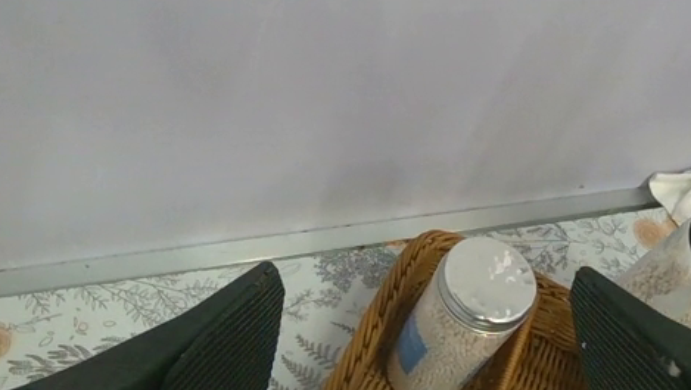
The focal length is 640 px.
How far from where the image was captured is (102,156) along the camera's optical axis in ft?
1.395

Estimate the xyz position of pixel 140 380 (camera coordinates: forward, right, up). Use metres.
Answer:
(0.085, -0.026, -0.024)

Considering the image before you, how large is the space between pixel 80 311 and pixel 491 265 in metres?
0.297

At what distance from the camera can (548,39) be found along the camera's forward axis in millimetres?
430

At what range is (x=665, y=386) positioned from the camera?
0.084m

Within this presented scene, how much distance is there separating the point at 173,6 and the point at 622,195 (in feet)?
1.655

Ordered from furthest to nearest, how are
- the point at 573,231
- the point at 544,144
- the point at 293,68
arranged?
the point at 573,231 > the point at 544,144 > the point at 293,68

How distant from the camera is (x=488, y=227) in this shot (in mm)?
593

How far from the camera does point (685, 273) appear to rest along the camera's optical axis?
1.135ft

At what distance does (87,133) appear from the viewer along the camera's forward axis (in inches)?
15.91

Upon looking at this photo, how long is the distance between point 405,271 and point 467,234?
13.8 cm

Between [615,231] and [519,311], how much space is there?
313mm

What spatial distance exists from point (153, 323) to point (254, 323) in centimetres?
37.8

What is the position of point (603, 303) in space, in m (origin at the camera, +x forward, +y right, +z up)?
(0.116, 0.049, -0.021)

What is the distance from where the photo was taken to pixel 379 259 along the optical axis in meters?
0.543

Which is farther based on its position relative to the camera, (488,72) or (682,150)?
(682,150)

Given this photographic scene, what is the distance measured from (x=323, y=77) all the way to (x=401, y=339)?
0.601 feet

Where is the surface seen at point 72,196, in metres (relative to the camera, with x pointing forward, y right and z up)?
(0.452, -0.179, -0.001)

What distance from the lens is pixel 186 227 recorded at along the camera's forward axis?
0.514 m

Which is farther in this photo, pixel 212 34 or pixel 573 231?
pixel 573 231

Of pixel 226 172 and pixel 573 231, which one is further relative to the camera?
pixel 573 231

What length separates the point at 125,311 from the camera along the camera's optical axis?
1.582 ft

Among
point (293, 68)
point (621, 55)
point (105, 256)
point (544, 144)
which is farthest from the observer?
point (544, 144)
